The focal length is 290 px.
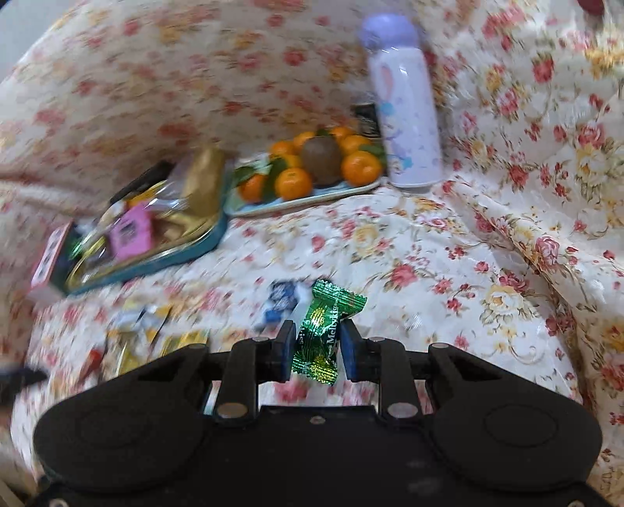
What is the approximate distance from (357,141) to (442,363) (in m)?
0.312

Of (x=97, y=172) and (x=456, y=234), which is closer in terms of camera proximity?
(x=456, y=234)

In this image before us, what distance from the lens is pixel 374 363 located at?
90mm

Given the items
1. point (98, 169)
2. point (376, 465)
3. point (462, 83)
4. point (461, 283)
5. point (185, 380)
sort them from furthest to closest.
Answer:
point (98, 169) > point (462, 83) > point (461, 283) > point (185, 380) > point (376, 465)

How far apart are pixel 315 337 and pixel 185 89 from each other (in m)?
0.358

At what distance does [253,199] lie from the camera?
33.5 centimetres

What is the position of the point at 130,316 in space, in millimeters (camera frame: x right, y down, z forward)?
(-205, 66, 263)

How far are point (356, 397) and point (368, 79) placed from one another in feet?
1.166

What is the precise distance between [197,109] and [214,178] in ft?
0.361

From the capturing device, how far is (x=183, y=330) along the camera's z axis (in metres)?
0.253

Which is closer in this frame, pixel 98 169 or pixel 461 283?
pixel 461 283

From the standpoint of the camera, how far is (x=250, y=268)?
11.12 inches

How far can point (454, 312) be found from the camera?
201mm

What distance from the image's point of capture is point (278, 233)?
29.0 centimetres

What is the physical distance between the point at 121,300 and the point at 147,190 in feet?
0.581

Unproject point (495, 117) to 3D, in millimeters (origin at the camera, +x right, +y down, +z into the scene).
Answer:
(166, -132, 216)

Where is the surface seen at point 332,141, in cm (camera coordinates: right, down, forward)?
(1.4, -13.4, 32.3)

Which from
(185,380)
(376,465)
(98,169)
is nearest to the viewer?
(376,465)

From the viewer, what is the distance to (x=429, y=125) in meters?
0.266

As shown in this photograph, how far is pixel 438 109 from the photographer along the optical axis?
0.955 ft

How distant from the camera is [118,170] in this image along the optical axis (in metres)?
0.408

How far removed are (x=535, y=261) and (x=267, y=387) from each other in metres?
0.213

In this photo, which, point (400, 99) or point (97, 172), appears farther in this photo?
point (97, 172)
